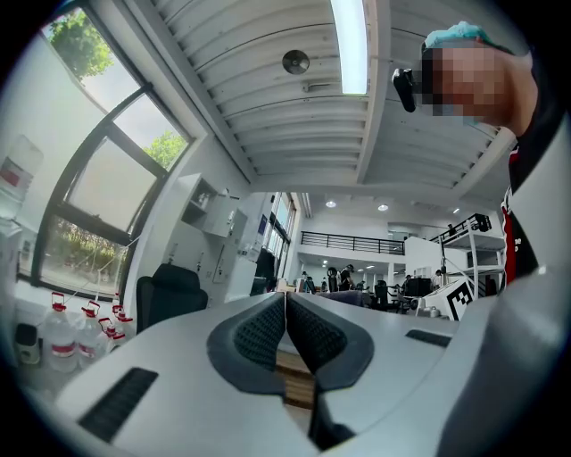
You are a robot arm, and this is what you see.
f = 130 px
The z-distance from the camera to the spot at pixel 324,135 is 5.3 ft.
The image puts the spot at pixel 365,138 at a depth of 4.5 ft.
Going straight from the spot at pixel 211,243 to the spot at pixel 179,192 covers 2.0 ft.
The direct distance between the spot at pixel 345,248 and the spot at pixel 386,155 works out to 17.4 ft.
Checking the spot at pixel 179,192 against the spot at pixel 214,127, the farther from the camera turns out to be the spot at pixel 214,127.
As for the spot at pixel 345,248 and the spot at pixel 211,243, the farther away is the spot at pixel 345,248.
The spot at pixel 386,155 is at a depth of 5.3 ft.
